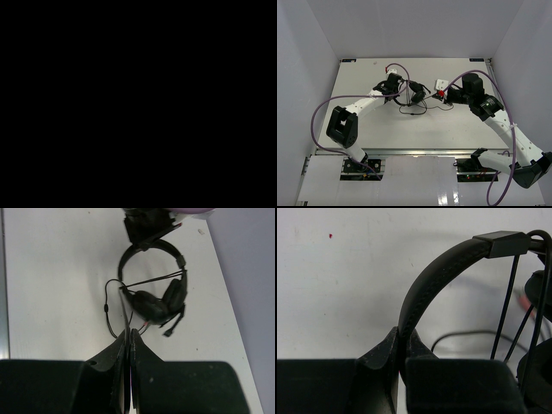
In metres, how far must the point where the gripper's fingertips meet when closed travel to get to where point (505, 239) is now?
0.099

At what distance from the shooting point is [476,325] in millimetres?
244

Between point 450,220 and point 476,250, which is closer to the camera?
point 476,250

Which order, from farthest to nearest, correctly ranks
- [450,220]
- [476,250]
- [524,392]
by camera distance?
[450,220], [524,392], [476,250]

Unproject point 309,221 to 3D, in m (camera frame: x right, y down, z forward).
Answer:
(-0.150, -0.134, 0.246)

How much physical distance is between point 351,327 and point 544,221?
12.19 inches

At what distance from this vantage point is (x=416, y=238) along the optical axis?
0.786 ft

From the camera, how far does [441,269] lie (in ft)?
0.297

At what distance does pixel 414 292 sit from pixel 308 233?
0.237m

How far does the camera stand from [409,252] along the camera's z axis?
0.242 m

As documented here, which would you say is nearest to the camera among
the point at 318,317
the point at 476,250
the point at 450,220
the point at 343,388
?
the point at 343,388

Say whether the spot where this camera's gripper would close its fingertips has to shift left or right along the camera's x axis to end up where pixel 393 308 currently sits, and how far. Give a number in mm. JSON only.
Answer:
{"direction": "left", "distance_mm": 21}

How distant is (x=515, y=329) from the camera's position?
24.2 centimetres

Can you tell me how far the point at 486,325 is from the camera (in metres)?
0.244

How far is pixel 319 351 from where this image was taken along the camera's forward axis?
0.860ft

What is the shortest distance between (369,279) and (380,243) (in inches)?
2.14

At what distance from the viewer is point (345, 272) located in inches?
9.82

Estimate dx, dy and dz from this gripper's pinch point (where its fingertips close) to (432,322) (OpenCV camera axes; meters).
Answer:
(0.037, -0.003, 0.098)

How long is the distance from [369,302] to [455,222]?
0.168 m

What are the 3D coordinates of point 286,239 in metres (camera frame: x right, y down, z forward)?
(-0.187, -0.109, 0.251)

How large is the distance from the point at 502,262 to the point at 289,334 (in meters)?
0.337

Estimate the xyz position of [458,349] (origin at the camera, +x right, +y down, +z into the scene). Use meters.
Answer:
(0.070, 0.055, 0.249)

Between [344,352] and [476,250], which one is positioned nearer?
[476,250]

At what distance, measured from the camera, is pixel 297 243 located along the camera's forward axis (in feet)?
0.820

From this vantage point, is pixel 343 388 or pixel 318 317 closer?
pixel 343 388

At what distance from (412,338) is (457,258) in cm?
5.7

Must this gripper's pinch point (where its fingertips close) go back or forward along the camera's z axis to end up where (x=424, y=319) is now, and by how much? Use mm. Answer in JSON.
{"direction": "forward", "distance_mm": 99}
